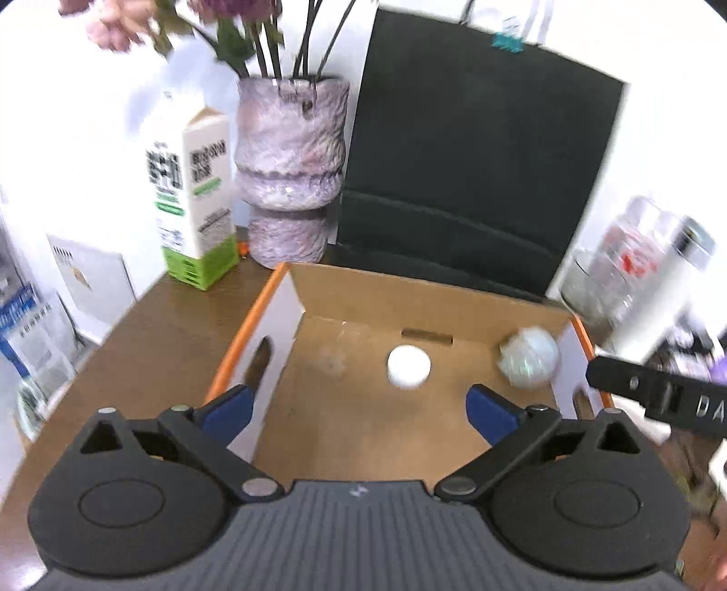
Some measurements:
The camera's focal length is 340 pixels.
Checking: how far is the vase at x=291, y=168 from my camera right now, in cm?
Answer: 33.2
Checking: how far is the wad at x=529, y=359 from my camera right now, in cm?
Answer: 31.4
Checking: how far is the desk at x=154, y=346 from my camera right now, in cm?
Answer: 31.7
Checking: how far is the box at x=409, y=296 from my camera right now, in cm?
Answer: 34.7
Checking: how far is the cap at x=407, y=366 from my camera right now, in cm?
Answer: 32.2
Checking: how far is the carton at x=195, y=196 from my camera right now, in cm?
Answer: 31.4
